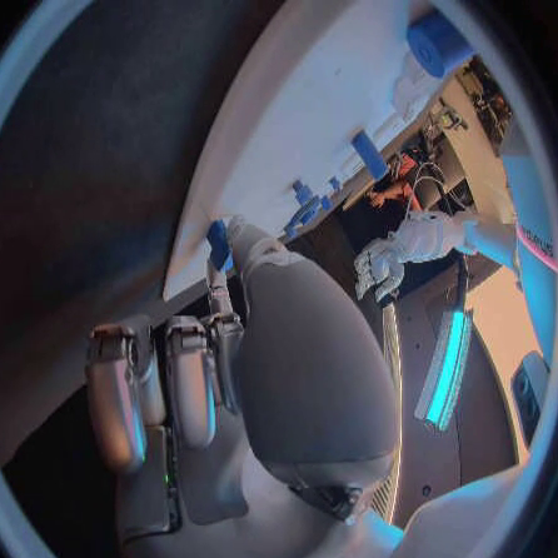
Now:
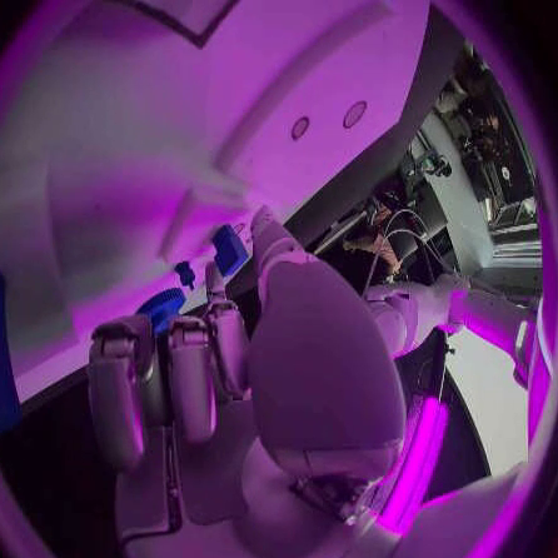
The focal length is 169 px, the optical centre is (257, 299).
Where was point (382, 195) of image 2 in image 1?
[406, 150]
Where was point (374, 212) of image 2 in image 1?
[398, 164]
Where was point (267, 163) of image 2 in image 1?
[382, 136]
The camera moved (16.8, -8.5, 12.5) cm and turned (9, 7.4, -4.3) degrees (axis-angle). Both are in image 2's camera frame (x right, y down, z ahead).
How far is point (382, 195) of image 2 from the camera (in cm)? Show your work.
In image 1: (406, 150)
Lens distortion: too large to triangulate
Estimated depth ≈ 42.9 cm
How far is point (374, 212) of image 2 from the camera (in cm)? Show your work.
In image 1: (398, 164)
Lens distortion: too large to triangulate
Estimated depth ≈ 95.5 cm
